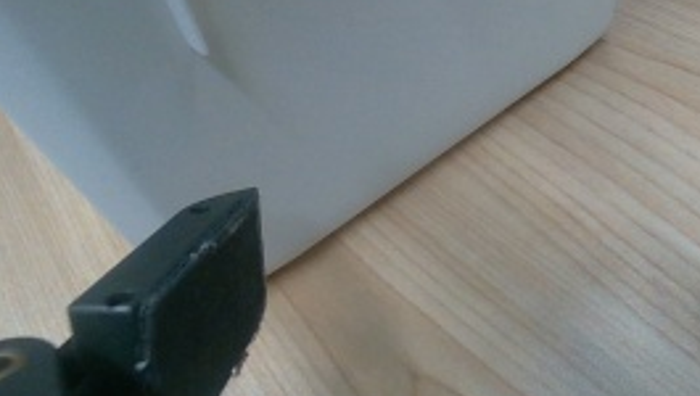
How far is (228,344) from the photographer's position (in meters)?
0.084

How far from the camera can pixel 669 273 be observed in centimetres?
12.4

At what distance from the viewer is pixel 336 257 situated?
0.492 feet

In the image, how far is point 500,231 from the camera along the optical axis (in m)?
0.143

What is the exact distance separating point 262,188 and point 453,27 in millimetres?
58

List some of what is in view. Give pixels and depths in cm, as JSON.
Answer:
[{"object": "box wall", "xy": [334, 27], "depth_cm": 11.5}]

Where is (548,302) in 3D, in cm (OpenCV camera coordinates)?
(4.6, 2.4, 12.7)

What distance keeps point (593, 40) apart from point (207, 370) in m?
0.151

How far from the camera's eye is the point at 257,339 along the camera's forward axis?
0.456ft

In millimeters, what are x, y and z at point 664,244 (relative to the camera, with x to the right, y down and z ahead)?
(76, 11, 129)

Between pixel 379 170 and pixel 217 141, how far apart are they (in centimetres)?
4.8

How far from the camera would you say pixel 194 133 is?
111 millimetres

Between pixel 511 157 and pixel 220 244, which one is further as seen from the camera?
pixel 511 157

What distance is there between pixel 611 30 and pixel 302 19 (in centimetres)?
12.7

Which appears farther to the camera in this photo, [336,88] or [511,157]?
[511,157]

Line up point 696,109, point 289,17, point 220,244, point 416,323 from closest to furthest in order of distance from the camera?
point 220,244, point 289,17, point 416,323, point 696,109

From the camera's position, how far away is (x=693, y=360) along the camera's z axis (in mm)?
110

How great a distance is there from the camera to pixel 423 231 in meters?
0.149
